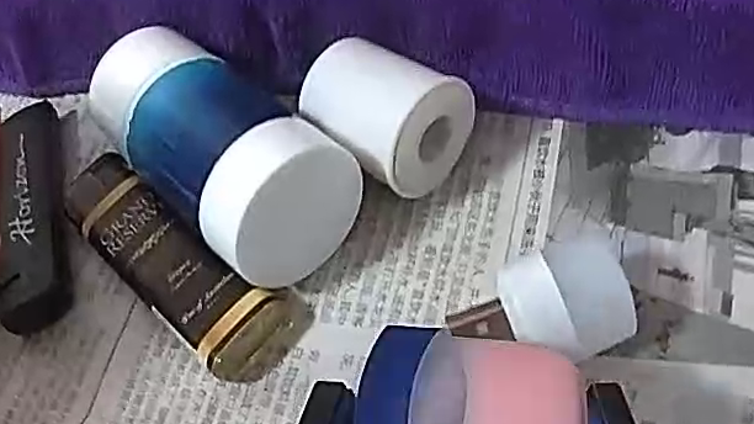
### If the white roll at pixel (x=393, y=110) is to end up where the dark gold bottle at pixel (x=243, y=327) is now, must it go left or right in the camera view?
left

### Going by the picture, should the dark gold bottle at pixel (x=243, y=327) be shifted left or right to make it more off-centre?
left

